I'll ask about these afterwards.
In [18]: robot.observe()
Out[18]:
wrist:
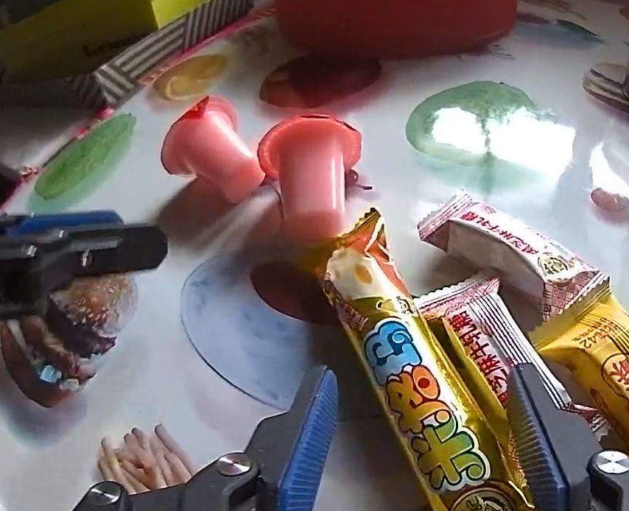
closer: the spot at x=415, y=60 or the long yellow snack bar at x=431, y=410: the long yellow snack bar at x=431, y=410
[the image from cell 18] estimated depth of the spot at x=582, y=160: 198 millimetres
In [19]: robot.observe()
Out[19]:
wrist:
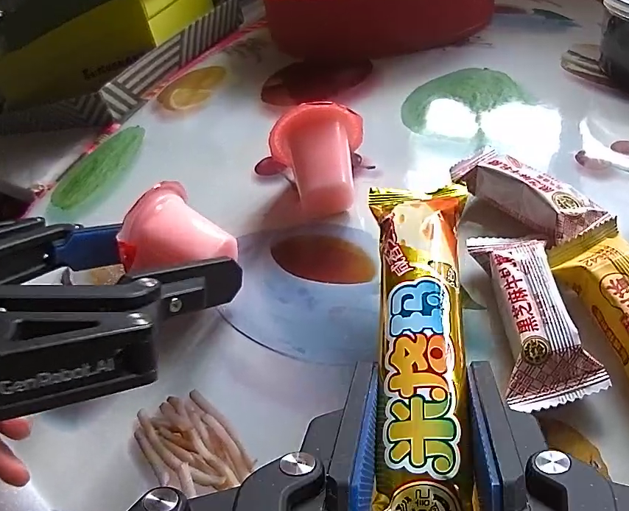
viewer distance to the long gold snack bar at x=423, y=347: 108 millimetres
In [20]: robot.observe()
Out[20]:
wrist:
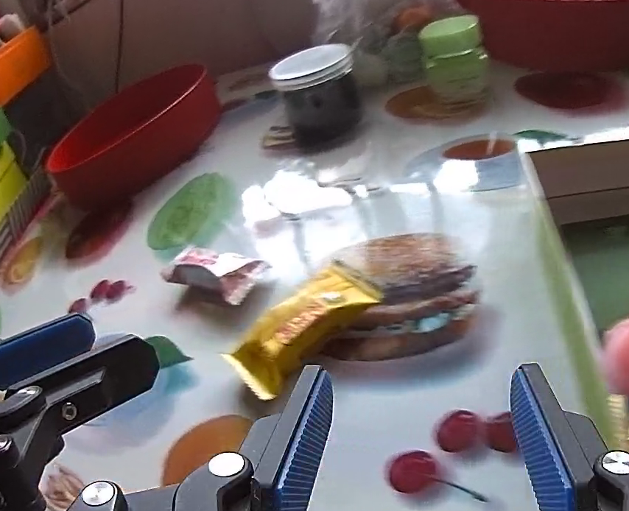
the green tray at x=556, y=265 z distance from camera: 169 millimetres
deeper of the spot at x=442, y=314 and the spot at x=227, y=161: the spot at x=227, y=161
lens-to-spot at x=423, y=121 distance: 342 millimetres
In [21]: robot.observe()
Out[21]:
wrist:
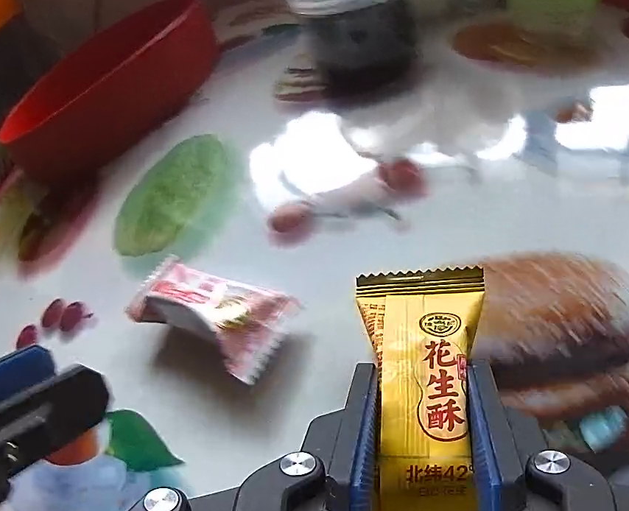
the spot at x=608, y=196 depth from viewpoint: 145 millimetres
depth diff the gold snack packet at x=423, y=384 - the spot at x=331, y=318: -51 millimetres
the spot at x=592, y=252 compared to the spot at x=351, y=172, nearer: the spot at x=592, y=252
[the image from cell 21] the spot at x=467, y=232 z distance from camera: 159 millimetres
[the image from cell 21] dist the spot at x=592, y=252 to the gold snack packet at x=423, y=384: 81 millimetres
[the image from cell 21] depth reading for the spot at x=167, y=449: 149 millimetres
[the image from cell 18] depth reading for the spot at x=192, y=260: 205 millimetres
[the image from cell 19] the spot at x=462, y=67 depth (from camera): 287 millimetres
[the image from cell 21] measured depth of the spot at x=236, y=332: 150 millimetres
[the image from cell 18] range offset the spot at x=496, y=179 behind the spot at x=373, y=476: 73 millimetres
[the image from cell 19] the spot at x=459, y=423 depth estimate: 96 millimetres
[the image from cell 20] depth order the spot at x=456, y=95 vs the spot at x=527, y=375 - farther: the spot at x=456, y=95
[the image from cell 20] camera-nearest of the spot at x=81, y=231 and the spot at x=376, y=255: the spot at x=376, y=255
